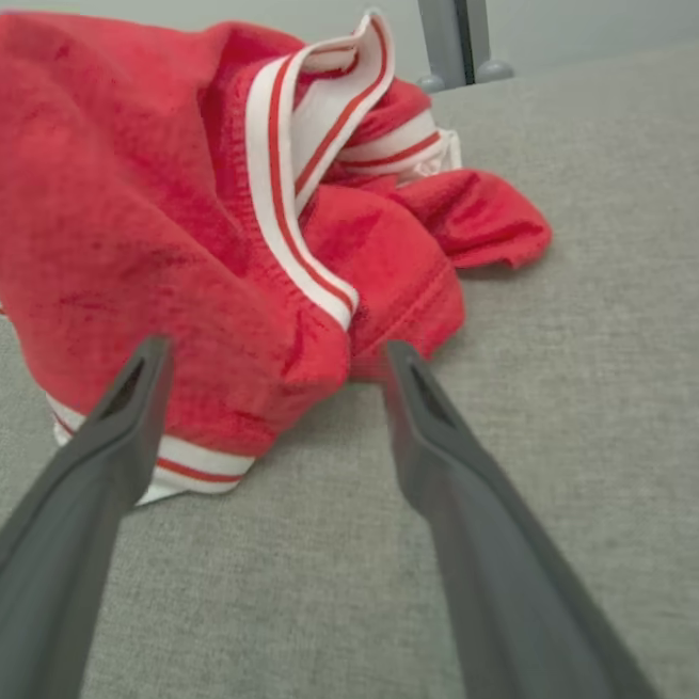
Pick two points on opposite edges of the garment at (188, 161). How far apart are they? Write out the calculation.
Actual size ≈ 12.7 cm
Opposite edges: (93, 17), (339, 387)
Apparent size = √((339 - 93)² + (387 - 17)²) = 444 px
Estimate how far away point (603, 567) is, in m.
0.12
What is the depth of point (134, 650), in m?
0.15
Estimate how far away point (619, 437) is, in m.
0.14
